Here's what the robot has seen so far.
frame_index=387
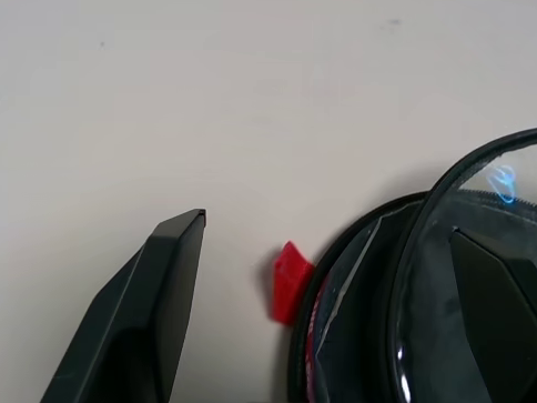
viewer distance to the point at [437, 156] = 22 centimeters
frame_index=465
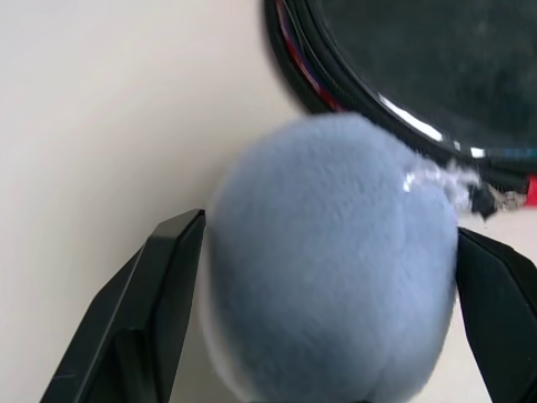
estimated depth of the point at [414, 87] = 17 centimeters
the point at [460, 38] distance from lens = 17 centimeters
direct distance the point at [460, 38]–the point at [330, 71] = 6 centimeters
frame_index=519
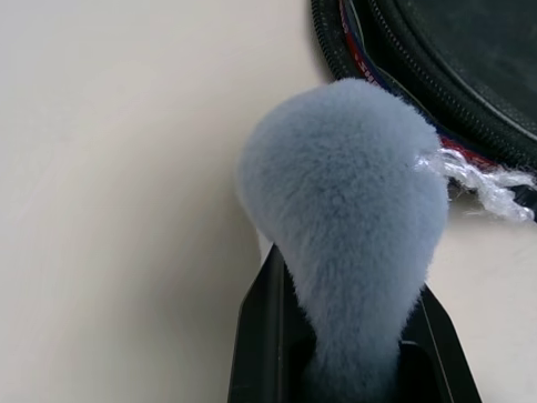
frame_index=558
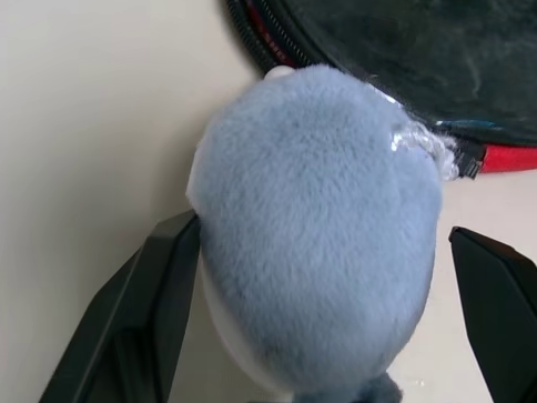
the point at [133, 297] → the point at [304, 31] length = 13 centimeters
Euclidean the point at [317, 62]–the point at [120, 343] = 13 centimeters
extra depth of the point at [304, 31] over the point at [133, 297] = 9 centimeters
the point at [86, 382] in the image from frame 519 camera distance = 13 centimeters
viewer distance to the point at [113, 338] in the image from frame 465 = 8 centimeters
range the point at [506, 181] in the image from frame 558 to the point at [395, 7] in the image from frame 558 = 9 centimeters
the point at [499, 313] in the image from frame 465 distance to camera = 9 centimeters
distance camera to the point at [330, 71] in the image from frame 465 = 17 centimeters
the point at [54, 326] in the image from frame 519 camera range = 14 centimeters
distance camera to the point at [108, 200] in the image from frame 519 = 15 centimeters
